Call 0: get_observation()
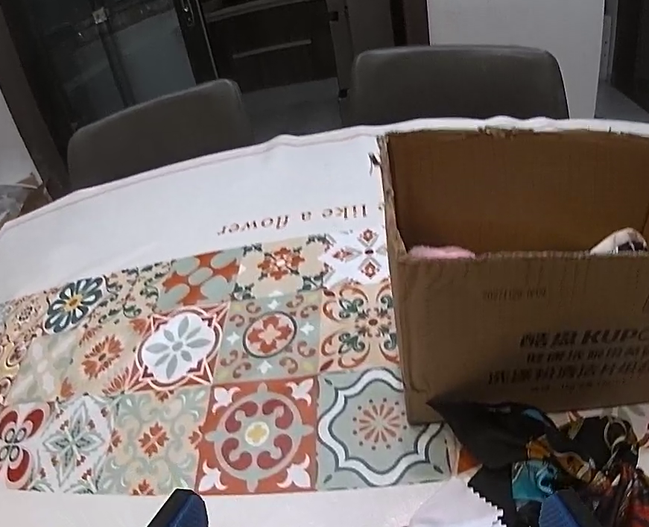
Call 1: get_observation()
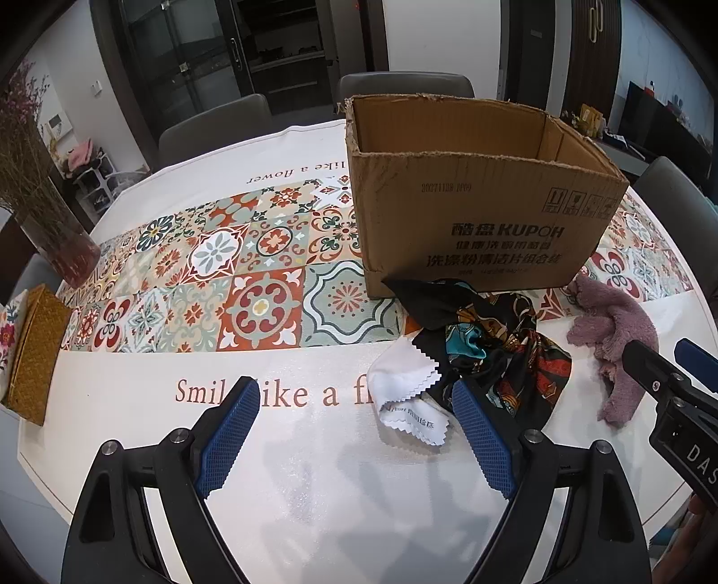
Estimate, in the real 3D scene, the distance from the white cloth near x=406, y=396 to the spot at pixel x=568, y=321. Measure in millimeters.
198 millimeters
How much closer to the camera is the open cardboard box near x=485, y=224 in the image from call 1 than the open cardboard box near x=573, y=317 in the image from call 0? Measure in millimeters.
40 millimeters
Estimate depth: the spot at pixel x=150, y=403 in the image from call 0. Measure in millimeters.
372 millimeters
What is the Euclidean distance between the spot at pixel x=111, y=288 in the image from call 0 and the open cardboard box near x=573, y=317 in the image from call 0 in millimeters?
503 millimeters
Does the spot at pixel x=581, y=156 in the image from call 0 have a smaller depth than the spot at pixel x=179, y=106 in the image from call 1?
yes
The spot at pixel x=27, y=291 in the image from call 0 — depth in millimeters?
586 millimeters
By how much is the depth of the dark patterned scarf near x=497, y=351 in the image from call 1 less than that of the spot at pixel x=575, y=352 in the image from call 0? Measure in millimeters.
55 millimeters
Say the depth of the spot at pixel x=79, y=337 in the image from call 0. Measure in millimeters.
469 millimeters
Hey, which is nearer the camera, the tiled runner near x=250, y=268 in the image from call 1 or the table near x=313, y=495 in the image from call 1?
the table
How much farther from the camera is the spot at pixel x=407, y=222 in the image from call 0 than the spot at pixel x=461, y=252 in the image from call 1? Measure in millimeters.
156 millimeters
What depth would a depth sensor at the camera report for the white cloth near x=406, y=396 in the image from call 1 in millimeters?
198 millimeters
